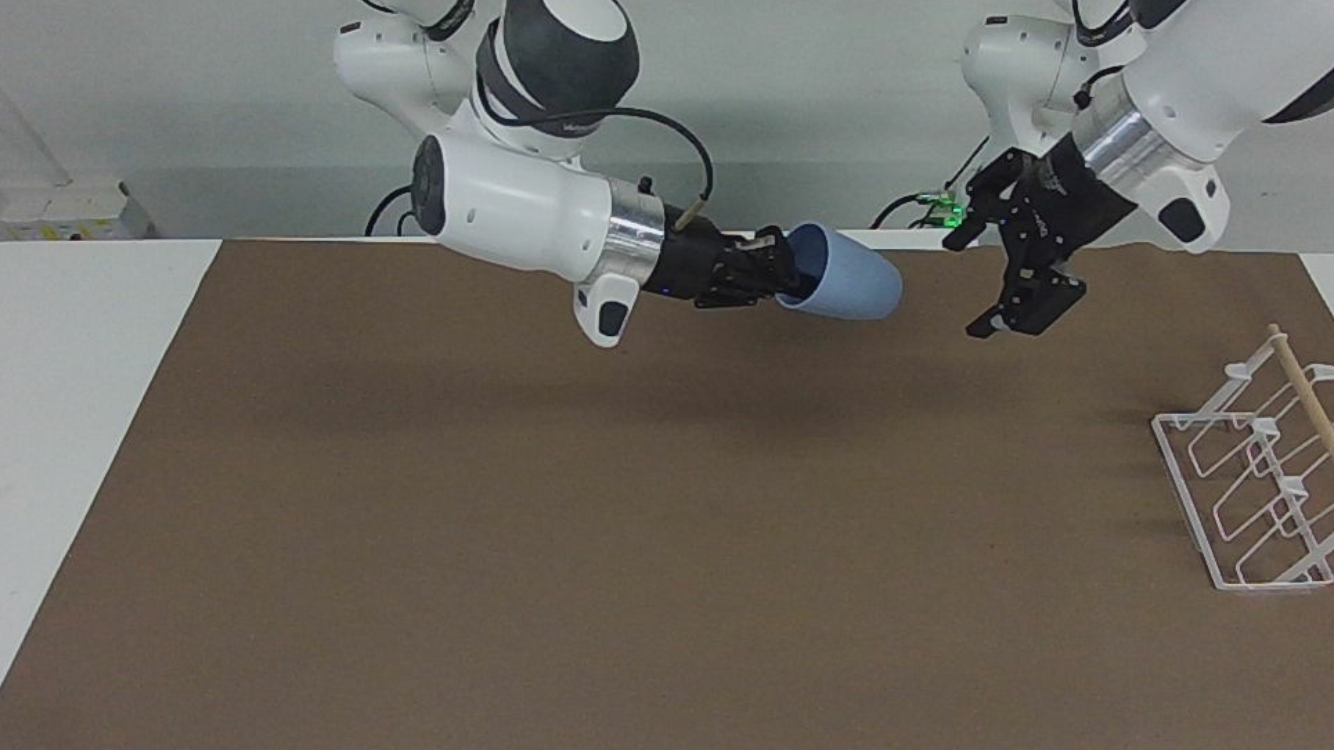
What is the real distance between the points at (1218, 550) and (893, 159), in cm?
120.5
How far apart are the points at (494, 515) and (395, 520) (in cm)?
11.2
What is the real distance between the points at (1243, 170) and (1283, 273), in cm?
87.9
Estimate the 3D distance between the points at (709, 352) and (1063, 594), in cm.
52.1
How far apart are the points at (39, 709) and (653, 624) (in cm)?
61.0
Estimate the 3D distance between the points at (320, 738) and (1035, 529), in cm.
78.9
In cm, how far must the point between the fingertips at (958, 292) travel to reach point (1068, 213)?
13.9
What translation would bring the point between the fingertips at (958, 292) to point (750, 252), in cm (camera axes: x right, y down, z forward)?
-18.0, -3.1, -1.8
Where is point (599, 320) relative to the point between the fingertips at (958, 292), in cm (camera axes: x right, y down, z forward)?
-30.3, 2.9, -4.7
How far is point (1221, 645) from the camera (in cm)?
90.4
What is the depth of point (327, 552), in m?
0.947
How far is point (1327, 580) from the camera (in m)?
0.947
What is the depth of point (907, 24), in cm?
163.3
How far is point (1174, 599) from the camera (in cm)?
93.0
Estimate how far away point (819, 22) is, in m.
1.626
